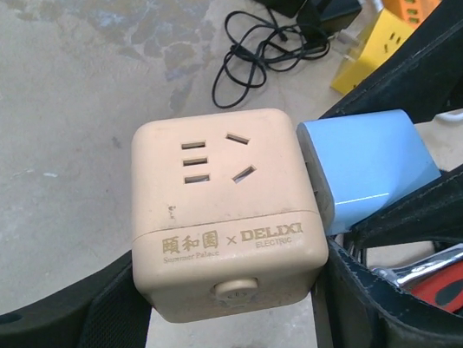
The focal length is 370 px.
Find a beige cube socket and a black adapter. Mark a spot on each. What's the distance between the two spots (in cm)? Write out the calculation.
Beige cube socket: at (231, 242), depth ≈ 10.3 cm
Black adapter: at (329, 10), depth ≈ 33.0 cm
Offset in the image plane ≈ 18.2 cm
Depth offset = 33.0 − 10.3 = 22.7 cm
Total distance = √(offset in the image plane² + depth offset²) = √(18.2² + 22.7²) = 29.1 cm
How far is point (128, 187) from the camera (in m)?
0.29
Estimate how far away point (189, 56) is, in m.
0.32
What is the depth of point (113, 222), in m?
0.28
